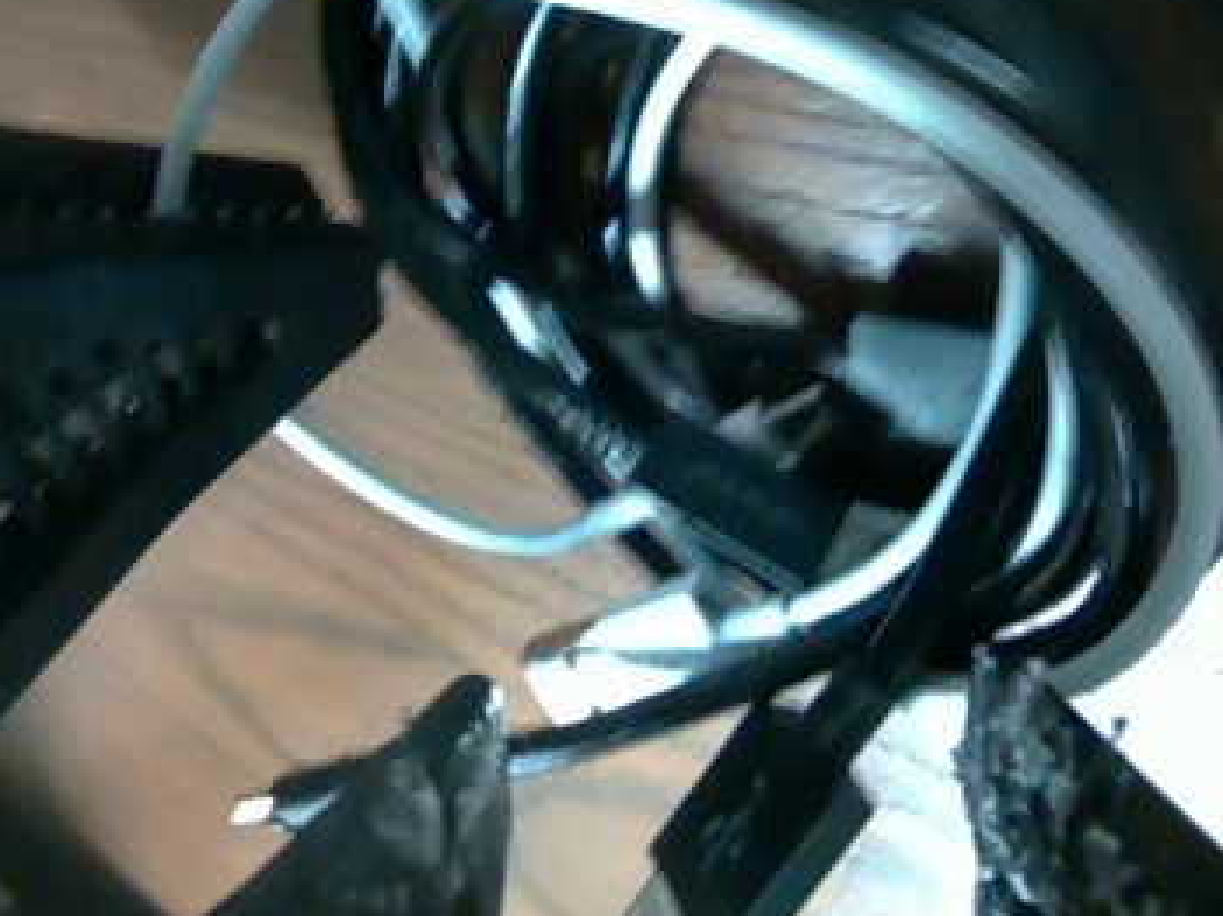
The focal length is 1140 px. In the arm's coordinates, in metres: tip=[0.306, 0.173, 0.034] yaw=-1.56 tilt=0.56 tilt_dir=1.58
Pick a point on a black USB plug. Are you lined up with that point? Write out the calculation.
Black USB plug: at (763, 830)
Where the gripper would land: (787, 699)
Gap right in the image ≈ 0.008 m (measured in the arm's xy plane; from this camera angle, the point appears left of the landing spot)
Gap up in the image ≈ 0.004 m
Image right, in the arm's axes = (cos(yaw), sin(yaw)) = (cos(-1.56), sin(-1.56)) = (0.011, -1.000)
Image up, in the arm's axes = (-sin(yaw), cos(yaw)) = (1.000, 0.011)
Move = gap right × image right + gap up × image up = 0.008 × (0.011, -1.000) + 0.004 × (1.000, 0.011) = (0.004, -0.008) m
Target = tip + move = (0.306, 0.173) + (0.004, -0.008) = (0.310, 0.165) m
Length of the move = √(0.004² + (-0.008)²) = 0.009 m
Lined up (within 0.02 m)? 0.009 < 0.02, so yes
